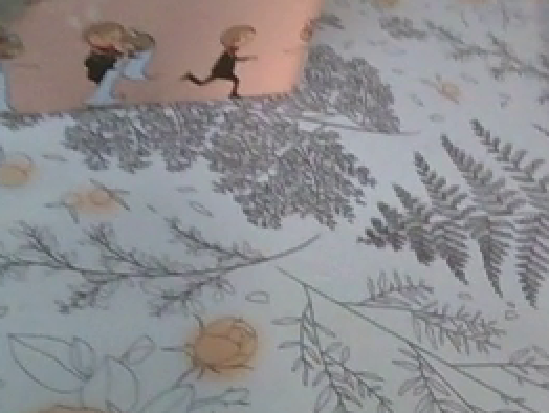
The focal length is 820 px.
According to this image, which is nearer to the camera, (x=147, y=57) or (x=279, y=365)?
(x=279, y=365)

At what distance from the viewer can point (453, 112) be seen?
1.123 feet

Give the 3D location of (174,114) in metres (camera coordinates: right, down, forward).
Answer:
(-0.037, -0.035, 0.313)

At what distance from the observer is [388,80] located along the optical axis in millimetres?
348

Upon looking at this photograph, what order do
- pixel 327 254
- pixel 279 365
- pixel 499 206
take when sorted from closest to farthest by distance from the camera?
1. pixel 279 365
2. pixel 327 254
3. pixel 499 206

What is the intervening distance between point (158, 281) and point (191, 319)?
0.017m

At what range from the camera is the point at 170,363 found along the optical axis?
0.247 m

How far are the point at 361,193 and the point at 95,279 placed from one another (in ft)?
0.327

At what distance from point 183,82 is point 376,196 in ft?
0.273

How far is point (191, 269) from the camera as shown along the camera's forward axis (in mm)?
269

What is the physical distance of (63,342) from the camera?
246 mm

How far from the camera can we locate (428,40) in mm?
372

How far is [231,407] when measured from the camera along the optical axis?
0.242 m

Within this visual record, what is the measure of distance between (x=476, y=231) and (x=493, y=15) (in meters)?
0.146

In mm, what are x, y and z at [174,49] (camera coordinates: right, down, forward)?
(-35, -56, 292)

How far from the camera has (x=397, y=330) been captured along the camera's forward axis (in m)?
0.268

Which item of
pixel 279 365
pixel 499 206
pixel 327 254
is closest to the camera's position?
pixel 279 365

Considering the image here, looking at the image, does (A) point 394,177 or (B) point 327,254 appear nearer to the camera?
(B) point 327,254

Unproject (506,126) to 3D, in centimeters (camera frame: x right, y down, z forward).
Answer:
(9.9, -3.4, 34.2)

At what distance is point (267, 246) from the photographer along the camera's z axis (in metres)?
0.281

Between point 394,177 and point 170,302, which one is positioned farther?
point 394,177

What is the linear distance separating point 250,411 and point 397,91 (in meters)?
0.160
